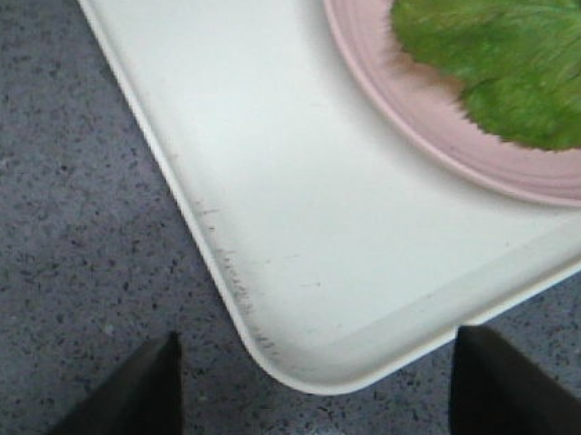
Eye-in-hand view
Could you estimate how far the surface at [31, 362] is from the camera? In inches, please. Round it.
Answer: ~9 in
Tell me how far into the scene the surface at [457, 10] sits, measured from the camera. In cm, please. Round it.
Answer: ~28 cm
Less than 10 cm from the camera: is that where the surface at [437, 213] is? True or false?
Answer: False
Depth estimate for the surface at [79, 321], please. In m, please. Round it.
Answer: ~0.24 m
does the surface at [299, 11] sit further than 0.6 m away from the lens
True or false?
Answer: False
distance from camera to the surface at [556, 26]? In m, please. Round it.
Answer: ~0.28 m
